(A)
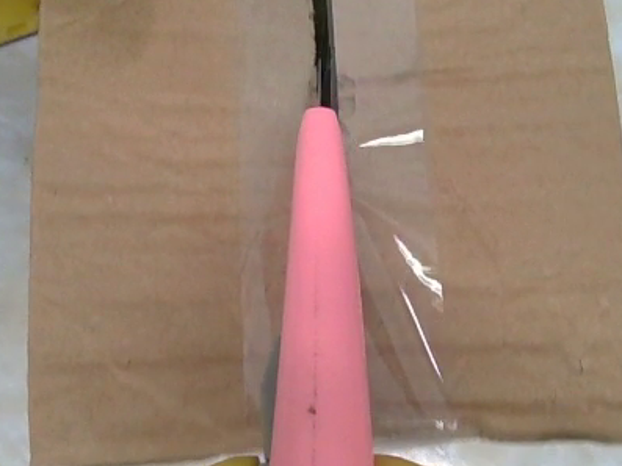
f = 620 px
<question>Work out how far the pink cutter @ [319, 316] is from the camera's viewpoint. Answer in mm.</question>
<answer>91</answer>
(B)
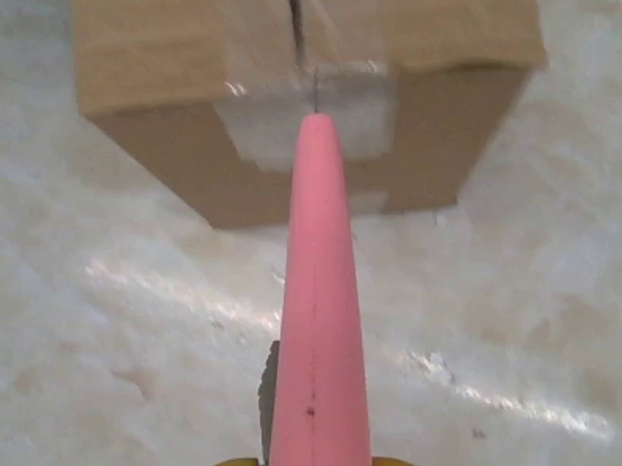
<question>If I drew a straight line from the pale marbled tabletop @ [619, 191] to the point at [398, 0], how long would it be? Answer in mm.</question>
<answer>209</answer>
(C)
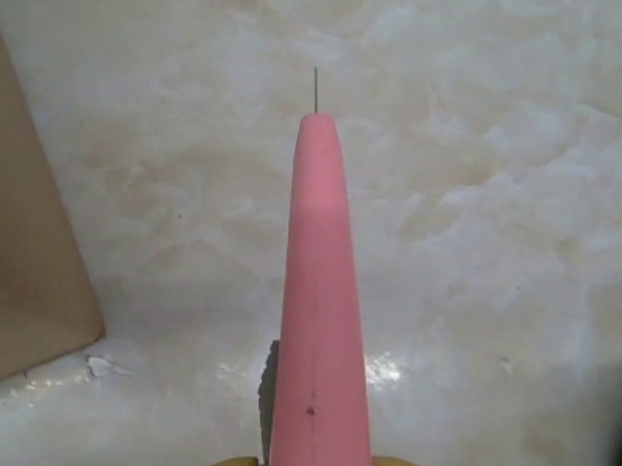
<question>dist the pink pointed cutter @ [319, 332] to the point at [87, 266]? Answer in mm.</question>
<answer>146</answer>
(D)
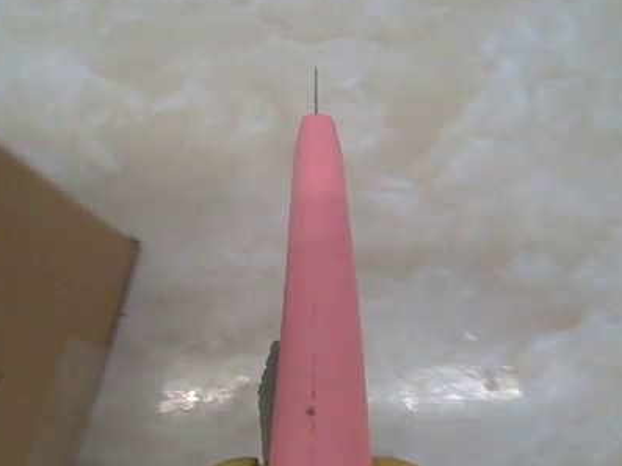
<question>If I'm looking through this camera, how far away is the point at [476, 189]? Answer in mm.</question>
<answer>249</answer>
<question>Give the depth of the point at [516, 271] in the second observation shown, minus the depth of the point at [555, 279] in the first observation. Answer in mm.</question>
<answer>188</answer>
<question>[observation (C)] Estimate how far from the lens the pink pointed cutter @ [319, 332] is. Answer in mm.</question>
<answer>91</answer>
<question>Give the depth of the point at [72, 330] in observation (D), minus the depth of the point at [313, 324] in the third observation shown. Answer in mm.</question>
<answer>94</answer>
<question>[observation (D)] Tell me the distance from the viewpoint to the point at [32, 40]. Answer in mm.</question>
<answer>251</answer>
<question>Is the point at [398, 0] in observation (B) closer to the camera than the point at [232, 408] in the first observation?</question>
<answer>no</answer>
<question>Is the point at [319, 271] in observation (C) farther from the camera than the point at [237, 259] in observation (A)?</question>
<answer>no</answer>
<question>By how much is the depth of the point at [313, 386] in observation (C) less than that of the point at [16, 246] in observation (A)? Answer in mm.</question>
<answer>211</answer>
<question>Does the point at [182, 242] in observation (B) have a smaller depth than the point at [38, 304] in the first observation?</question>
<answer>no</answer>
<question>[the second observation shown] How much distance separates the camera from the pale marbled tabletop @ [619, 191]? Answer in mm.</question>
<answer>327</answer>
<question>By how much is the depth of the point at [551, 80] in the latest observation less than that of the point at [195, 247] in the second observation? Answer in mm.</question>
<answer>77</answer>
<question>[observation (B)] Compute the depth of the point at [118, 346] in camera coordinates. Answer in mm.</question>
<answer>329</answer>
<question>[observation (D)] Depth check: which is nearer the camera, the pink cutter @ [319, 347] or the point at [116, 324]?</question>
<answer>pink cutter @ [319, 347]</answer>
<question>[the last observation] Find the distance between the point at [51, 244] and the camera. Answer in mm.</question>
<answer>157</answer>
